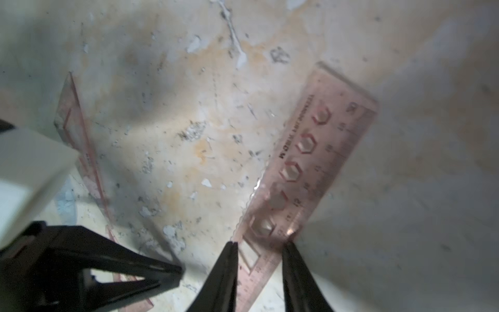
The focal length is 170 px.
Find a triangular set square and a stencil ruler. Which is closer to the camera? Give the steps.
Triangular set square: at (78, 135), depth ≈ 16.2 cm
Stencil ruler: at (318, 151), depth ≈ 7.9 cm
Comparison: 7.9 < 16.2
Answer: stencil ruler
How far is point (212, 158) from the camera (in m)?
0.105
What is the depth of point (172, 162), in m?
0.119
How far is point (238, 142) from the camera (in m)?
0.095
